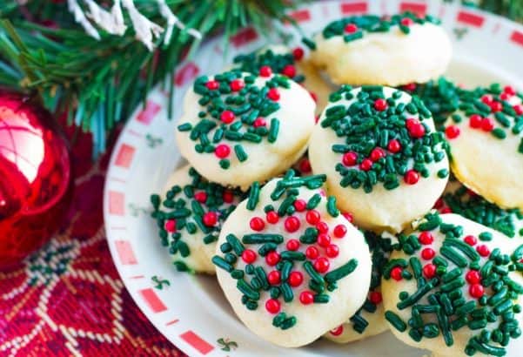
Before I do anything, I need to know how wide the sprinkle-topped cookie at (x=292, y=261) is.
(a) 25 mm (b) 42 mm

(b) 42 mm

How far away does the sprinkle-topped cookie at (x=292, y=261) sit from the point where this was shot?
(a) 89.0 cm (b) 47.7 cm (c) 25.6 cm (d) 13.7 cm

(c) 25.6 cm

